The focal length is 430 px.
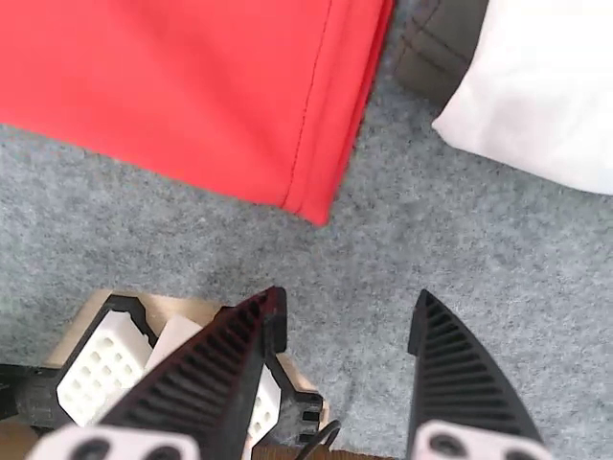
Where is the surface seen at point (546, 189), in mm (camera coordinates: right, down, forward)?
(98, -17, 183)

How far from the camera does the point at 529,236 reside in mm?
192

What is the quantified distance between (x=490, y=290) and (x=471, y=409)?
0.425 feet

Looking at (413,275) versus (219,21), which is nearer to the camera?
(219,21)

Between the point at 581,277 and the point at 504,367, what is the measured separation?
5.9 centimetres

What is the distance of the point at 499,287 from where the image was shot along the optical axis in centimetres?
20.2

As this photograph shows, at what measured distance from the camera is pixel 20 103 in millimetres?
167

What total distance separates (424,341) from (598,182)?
3.27 inches

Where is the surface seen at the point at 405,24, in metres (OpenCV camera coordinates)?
(0.033, -0.075, 0.158)

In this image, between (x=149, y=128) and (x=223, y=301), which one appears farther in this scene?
(x=223, y=301)

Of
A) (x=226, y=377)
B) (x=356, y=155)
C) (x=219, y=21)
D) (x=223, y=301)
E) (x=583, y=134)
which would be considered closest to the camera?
(x=226, y=377)

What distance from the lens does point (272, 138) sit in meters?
0.171

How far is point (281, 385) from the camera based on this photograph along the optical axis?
0.750ft

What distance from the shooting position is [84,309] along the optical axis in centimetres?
21.5

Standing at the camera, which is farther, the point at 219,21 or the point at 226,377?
the point at 219,21

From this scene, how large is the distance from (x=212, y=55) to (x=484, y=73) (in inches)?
3.77

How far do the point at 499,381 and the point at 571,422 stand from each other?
0.190 m

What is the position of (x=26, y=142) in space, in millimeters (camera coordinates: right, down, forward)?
(-120, -37, 179)

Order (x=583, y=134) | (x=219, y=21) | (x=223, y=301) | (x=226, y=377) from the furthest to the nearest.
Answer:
(x=223, y=301)
(x=219, y=21)
(x=583, y=134)
(x=226, y=377)

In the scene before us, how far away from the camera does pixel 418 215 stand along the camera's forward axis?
0.619ft

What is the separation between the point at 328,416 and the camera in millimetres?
242

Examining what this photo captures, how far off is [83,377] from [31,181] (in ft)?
0.304

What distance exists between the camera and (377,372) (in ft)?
0.736
